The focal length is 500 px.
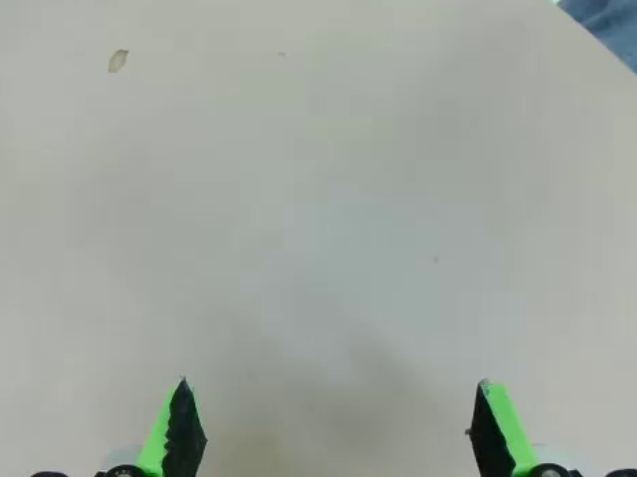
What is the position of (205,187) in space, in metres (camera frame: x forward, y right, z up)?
(0.254, -0.058, 0.026)

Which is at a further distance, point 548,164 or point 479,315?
point 548,164

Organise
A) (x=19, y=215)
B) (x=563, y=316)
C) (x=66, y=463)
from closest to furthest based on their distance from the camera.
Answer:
1. (x=66, y=463)
2. (x=19, y=215)
3. (x=563, y=316)

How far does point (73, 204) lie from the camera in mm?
244

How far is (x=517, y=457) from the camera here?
0.093 metres

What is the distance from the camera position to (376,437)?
239 millimetres

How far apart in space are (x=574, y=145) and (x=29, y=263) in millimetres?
329

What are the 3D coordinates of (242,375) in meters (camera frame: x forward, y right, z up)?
(0.238, -0.037, -0.067)

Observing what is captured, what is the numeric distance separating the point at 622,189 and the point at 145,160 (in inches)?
11.58

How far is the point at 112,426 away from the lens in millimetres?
225

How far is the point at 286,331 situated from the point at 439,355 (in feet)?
0.264

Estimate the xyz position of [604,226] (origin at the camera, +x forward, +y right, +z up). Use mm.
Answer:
(280, 180, 8)

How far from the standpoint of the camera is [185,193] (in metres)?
0.253

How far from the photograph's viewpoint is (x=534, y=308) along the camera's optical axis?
0.863 feet

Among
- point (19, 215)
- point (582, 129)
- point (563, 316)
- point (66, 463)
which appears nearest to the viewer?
point (66, 463)

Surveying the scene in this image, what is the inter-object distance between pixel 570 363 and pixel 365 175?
161mm

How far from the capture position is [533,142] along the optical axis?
28.4cm

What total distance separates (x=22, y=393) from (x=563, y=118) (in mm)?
357

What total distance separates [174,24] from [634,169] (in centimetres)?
31.2

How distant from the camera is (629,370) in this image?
0.263m

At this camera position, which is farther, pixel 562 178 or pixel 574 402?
pixel 562 178

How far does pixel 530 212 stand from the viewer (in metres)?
0.274

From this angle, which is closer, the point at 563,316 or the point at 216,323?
the point at 216,323
